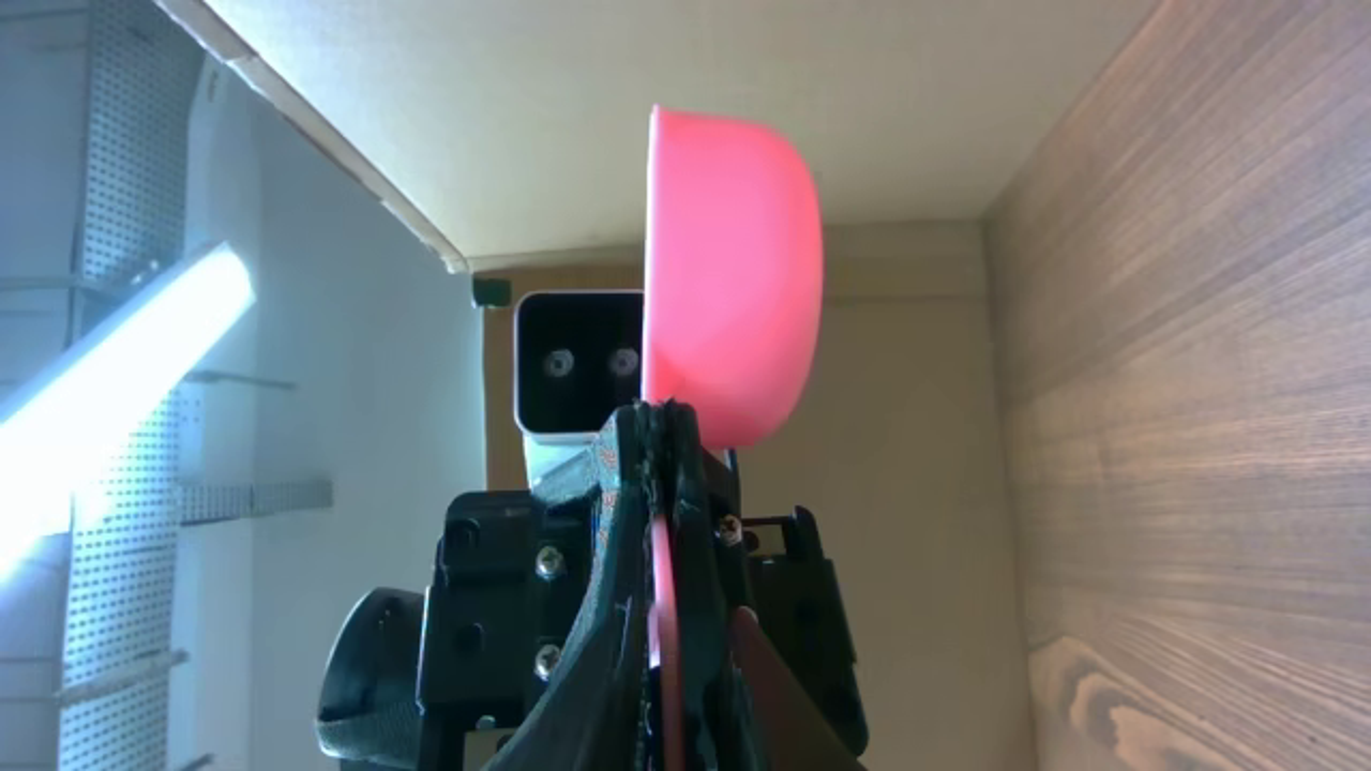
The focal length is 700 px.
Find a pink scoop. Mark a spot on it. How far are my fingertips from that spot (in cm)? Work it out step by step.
Where the fingertips would meet: pixel (677, 639), depth ≈ 9.5 cm
Pink scoop: pixel (735, 243), depth ≈ 12.2 cm
Forward = object depth - fingertip depth = 12.2 - 9.5 = 2.7 cm
Right of the fingertips ≈ 1.0 cm
Down from the fingertips ≈ -6.0 cm
Straight-line distance = √(forward² + right² + down²) = √(2.7² + 1.0² + (-6.0)²) = 6.7 cm
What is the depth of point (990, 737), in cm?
88.6
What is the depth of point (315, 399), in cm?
230.3
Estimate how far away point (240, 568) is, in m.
2.119
